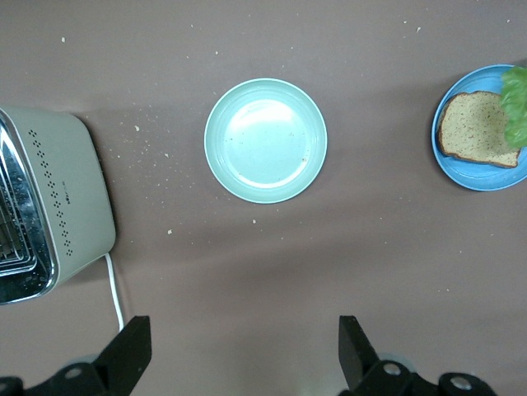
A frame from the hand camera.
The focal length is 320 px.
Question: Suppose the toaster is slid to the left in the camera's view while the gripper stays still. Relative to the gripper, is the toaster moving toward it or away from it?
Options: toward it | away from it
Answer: away from it

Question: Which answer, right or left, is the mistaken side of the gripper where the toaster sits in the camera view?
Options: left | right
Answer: right

